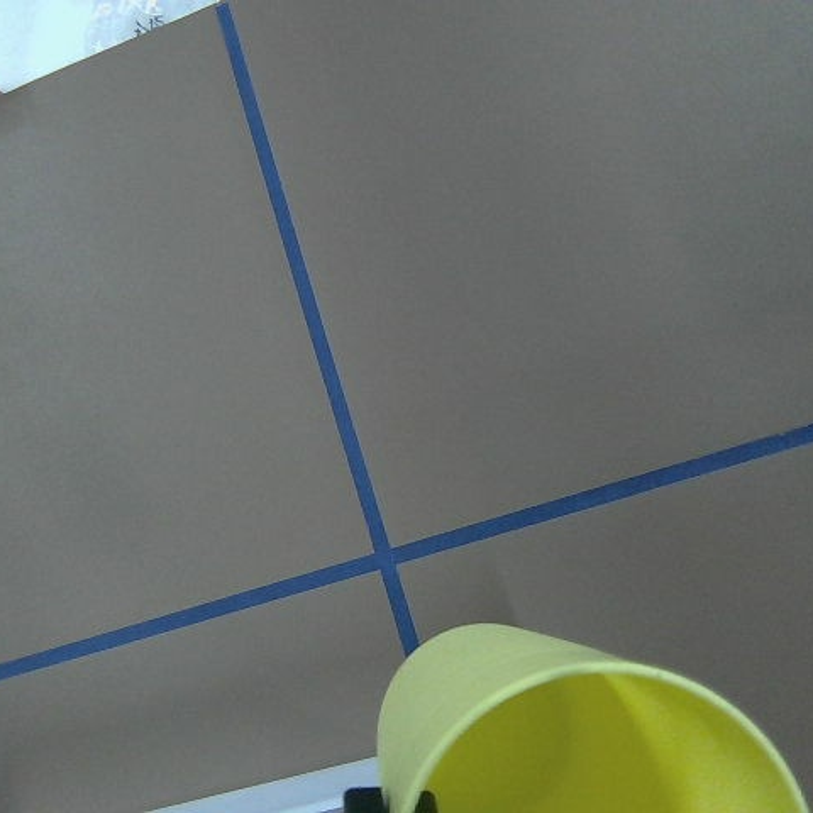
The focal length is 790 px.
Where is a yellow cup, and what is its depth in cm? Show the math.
Position in the image: (641, 754)
Endpoints: (380, 718), (747, 718)
Size in the image = 747 - 380 = 367 px
Physical size ~ 9.4 cm
Distance from the camera = focal length * physical size / size in the image = 790 * 9.4 / 367 = 20.2 cm
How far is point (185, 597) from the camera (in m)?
0.490
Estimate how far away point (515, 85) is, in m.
0.492
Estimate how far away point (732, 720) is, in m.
0.200
